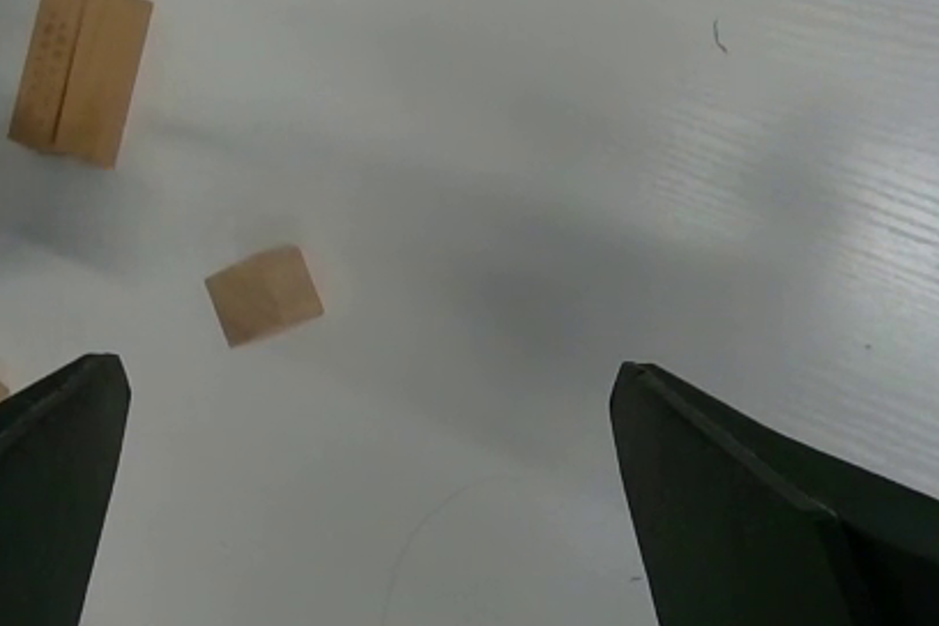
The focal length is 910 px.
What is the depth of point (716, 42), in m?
0.299
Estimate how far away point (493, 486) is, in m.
0.341
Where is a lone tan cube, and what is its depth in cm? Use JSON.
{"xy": [263, 298], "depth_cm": 34.3}
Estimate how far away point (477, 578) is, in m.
0.347
